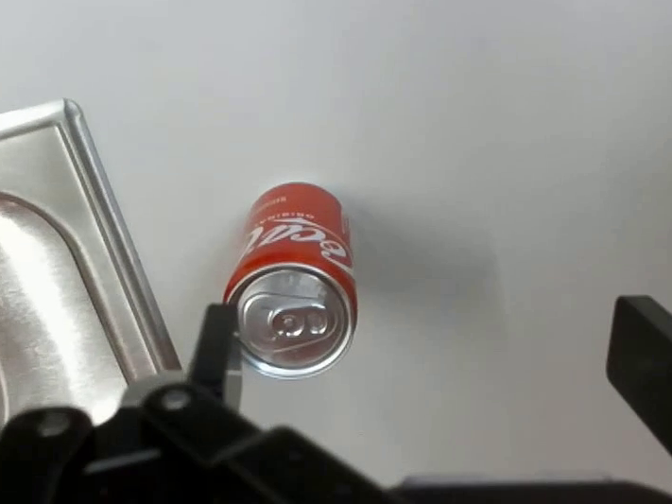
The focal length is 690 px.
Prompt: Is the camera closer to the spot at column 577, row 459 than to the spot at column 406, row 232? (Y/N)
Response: N

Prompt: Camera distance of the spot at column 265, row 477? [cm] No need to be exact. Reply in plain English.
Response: About 9 centimeters from the camera.

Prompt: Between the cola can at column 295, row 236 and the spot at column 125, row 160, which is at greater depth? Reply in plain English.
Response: I think the spot at column 125, row 160.

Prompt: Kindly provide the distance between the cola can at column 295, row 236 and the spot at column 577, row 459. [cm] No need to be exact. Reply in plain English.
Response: ~27 centimeters

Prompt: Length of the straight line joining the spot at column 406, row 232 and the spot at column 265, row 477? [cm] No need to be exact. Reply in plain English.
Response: That's roughly 30 centimeters.

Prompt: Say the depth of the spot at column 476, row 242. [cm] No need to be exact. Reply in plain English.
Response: 39 centimeters.

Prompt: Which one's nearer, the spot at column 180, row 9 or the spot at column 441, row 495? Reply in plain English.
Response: The spot at column 441, row 495, by the look of it.

